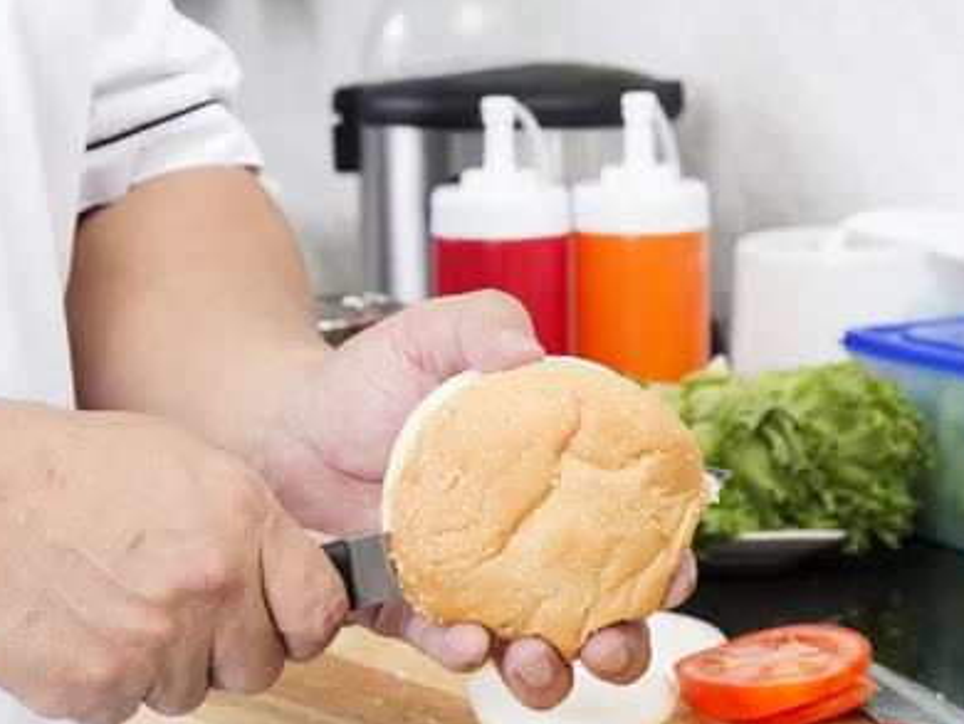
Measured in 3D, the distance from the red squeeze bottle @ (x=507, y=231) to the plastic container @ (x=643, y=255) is 0.07 m.
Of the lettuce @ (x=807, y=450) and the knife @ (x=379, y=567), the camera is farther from the lettuce.
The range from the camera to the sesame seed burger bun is 1.19 m.
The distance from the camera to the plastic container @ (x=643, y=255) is 1.67 m.
